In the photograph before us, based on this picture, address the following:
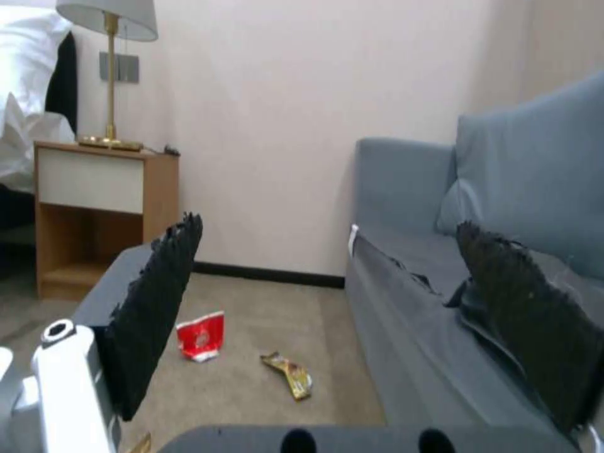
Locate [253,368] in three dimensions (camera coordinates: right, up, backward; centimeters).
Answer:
(-15.3, -32.4, -93.1)

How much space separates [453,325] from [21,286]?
5.019 ft

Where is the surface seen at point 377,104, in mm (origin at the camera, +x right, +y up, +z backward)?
(359, 444, -1479)

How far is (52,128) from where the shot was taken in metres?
1.277

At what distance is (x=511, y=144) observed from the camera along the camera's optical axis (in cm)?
106.4

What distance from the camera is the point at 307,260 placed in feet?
5.121

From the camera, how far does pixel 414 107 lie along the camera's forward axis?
148.2 centimetres

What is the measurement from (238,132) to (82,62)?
753 millimetres

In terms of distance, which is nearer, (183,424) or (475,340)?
(475,340)

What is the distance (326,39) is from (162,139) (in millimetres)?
867

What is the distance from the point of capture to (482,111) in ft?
4.890

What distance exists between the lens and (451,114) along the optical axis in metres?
1.490

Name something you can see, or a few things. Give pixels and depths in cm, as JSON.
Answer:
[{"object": "yellowish snack wrapper", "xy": [289, 374], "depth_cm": 88.3}, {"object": "red-and-white carton", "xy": [202, 336], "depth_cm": 94.8}]

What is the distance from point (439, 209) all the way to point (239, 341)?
0.944 metres

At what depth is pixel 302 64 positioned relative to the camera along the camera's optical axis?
4.775 feet

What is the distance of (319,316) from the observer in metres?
1.281

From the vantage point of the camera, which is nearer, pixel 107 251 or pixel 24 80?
pixel 24 80

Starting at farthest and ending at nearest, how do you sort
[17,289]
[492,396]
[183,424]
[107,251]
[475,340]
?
[107,251] > [17,289] > [183,424] > [475,340] > [492,396]
